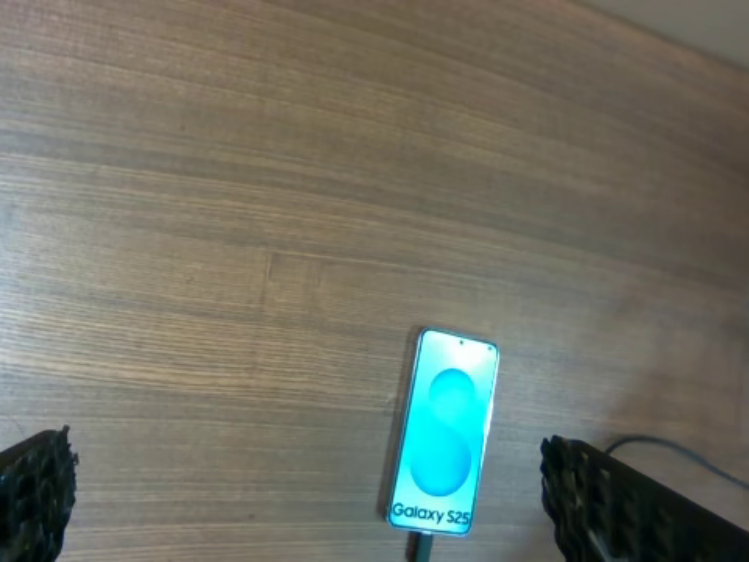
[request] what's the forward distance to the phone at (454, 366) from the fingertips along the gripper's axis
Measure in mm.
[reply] 251 millimeters
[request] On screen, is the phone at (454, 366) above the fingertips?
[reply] yes
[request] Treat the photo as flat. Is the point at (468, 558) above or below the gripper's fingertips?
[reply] below
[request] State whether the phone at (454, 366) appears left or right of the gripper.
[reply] right
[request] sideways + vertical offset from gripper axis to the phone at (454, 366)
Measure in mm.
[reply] right 105 millimeters / down 157 millimeters
